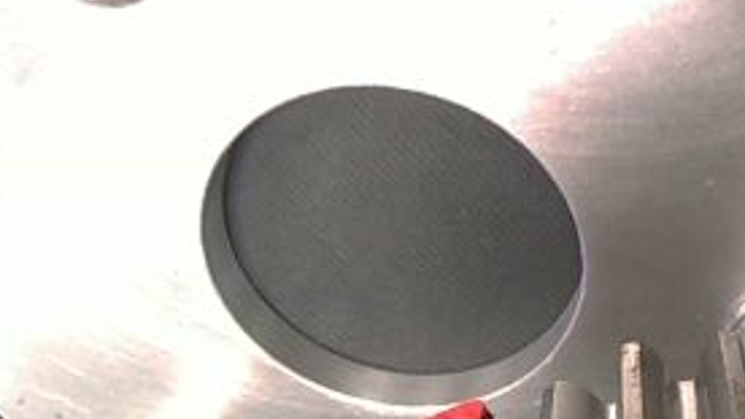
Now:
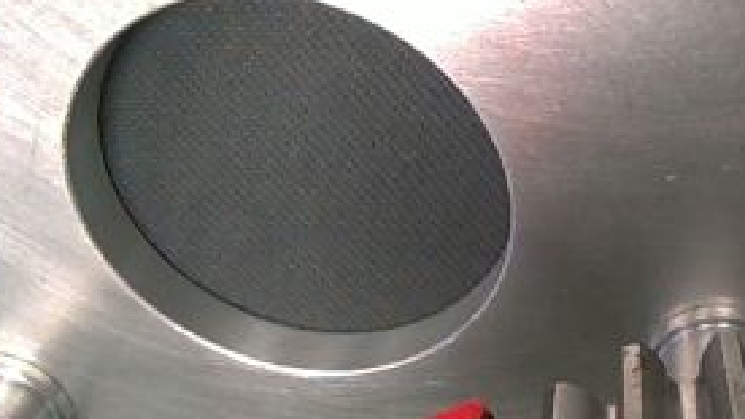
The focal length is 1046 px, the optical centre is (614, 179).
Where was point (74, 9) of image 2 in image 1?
[193, 128]
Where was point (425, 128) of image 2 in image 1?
[495, 178]
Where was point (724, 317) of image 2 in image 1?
out of view
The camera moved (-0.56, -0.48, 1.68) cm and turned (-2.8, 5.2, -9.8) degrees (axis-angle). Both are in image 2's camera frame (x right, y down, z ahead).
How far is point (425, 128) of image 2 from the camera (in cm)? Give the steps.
Match in image 1: (495, 178)
Lens distortion: small
Corrected for the turn = (495, 178) rotated by (2.8, -5.2, 9.8) degrees = (404, 98)
Disparity in y = 98 - 128 = -30 px
Pixels from centre = 98 - 179 = -81 px
Depth = (focal length * move down - pixels from centre * move ahead) / disparity = (1046 * (-0.48) - (-81) * 1.68) / (-30) = (-502.08 - (-136.08)) / (-30) = -366 / (-30) = 12.2 cm
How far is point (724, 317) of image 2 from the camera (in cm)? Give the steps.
Match in image 1: out of view, so can't triangulate
Depth by eye: about 12.1 cm
